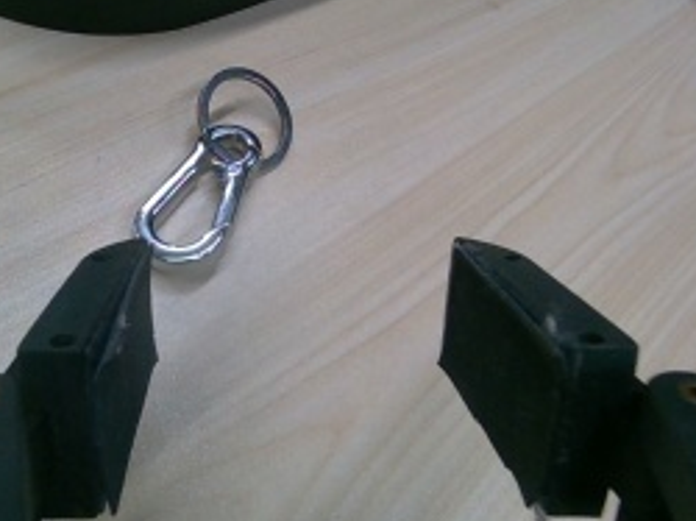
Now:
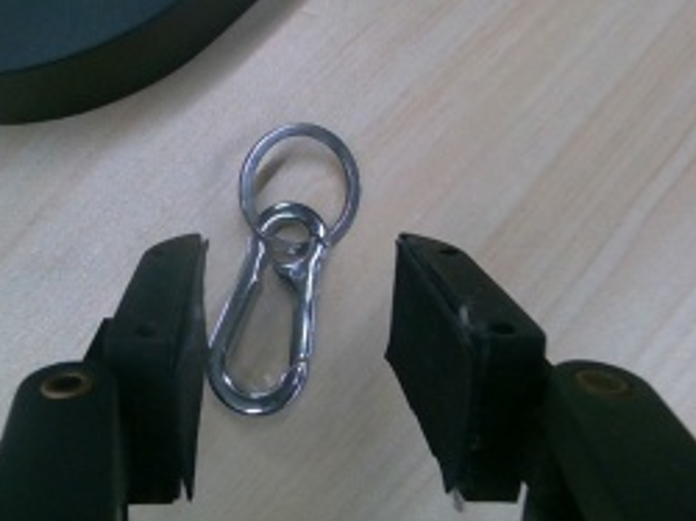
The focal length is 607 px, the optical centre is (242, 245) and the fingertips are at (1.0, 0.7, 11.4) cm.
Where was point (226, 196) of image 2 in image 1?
[183, 118]
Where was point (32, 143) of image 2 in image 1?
[31, 40]
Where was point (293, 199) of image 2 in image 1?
[238, 131]
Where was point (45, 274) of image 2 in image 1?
[12, 126]
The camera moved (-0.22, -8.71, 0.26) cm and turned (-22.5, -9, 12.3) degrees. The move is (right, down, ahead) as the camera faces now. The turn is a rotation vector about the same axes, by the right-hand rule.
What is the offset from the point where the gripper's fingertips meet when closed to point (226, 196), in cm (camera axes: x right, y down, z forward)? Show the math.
Match in image 1: (183, 118)
Lens distortion: small
Corrected for the turn = (183, 118) rotated by (22.5, 9, -12.3) degrees = (218, -157)
Shift in y = -157 - 196 = -353 px
Pixels from centre = -157 - 245 = -402 px
Depth = (focal length * move down - pixels from centre * move ahead) / shift = (607 * (-8.71) - (-402) * 0.26) / (-353) = (-5286.97 - (-104.52)) / (-353) = -5182.45 / (-353) = 14.7 cm
Right of the camera = (x - centre x) * depth / focal length = (226 - 242) * 14.7 / 607 = -0.4 cm
Down from the camera = (y - centre y) * depth / focal length = (196 - 245) * 14.7 / 607 = -1.2 cm
From the fingertips = (right, down, depth) - fingertips = (-0.4, -1.2, 14.7) - (1.0, 0.7, 11.4) = (-1.4, -1.9, 3.3) cm
Is that point where the fingertips would close? no
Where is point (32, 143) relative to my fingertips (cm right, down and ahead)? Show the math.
Match in image 1: (31, 40)
Lens distortion: small
Corrected for the turn = (31, 40) rotated by (22.5, 9, -12.3) degrees = (26, -207)
Shift in y = -207 - 143 = -350 px
Pixels from centre = -207 - 245 = -452 px
Depth = (focal length * move down - pixels from centre * move ahead) / shift = (607 * (-8.71) - (-452) * 0.26) / (-350) = (-5286.97 - (-117.52)) / (-350) = -5169.45 / (-350) = 14.8 cm
Right of the camera = (x - centre x) * depth / focal length = (32 - 242) * 14.8 / 607 = -5.1 cm
Down from the camera = (y - centre y) * depth / focal length = (143 - 245) * 14.8 / 607 = -2.5 cm
From the fingertips = (right, down, depth) - fingertips = (-5.1, -2.5, 14.8) - (1.0, 0.7, 11.4) = (-6.1, -3.2, 3.4) cm
Is that point where the fingertips would close? no
